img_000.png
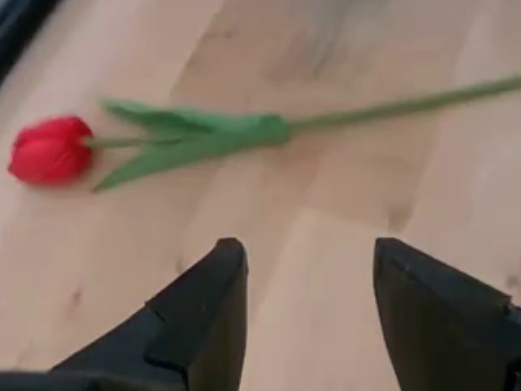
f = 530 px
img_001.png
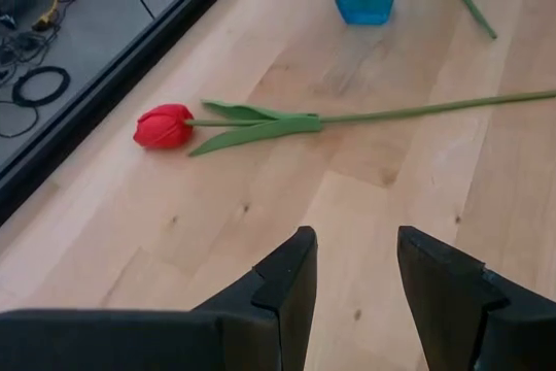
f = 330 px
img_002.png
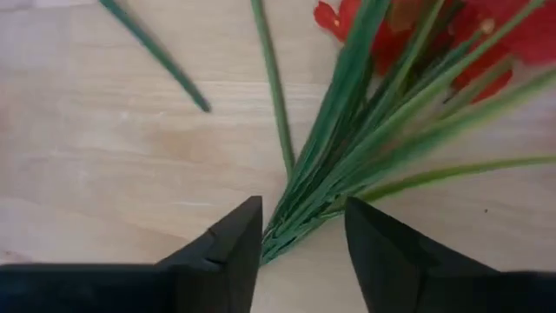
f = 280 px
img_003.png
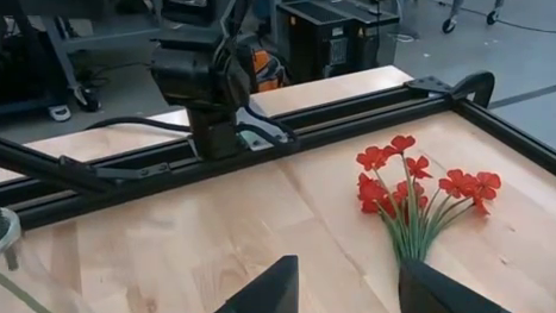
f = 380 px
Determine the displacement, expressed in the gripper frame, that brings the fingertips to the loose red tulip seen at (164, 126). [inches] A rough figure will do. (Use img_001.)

Left 5 inches / up 1 inch / forward 6 inches.

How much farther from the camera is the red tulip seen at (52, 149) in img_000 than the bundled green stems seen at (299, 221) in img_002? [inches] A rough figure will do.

5 inches.

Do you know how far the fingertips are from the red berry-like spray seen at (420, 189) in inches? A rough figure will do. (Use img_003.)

13 inches.

